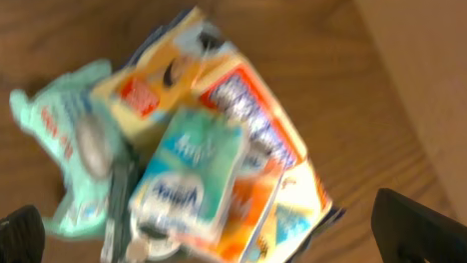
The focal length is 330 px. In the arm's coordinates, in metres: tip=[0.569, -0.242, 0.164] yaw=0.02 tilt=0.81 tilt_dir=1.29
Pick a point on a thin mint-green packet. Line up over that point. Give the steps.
Thin mint-green packet: pixel (48, 114)
Spot straight below the gripper: (142, 222)
Gap right in the image ≈ -0.065 m
Gap up in the image ≈ 0.067 m
Image right, in the arm's axes = (cos(yaw), sin(yaw)) = (cos(0.02), sin(0.02)) = (1.000, 0.020)
Image up, in the arm's axes = (-sin(yaw), cos(yaw)) = (-0.020, 1.000)
Move = gap right × image right + gap up × image up = -0.065 × (1.000, 0.020) + 0.067 × (-0.020, 1.000) = (-0.066, 0.066) m
New position = tip + move = (0.569, -0.242) + (-0.066, 0.066) = (0.503, -0.176) m
Length of the move = √((-0.066)² + 0.066²) = 0.093 m
Lined up already (within 0.02 m)? 0.093 ≥ 0.02, so no
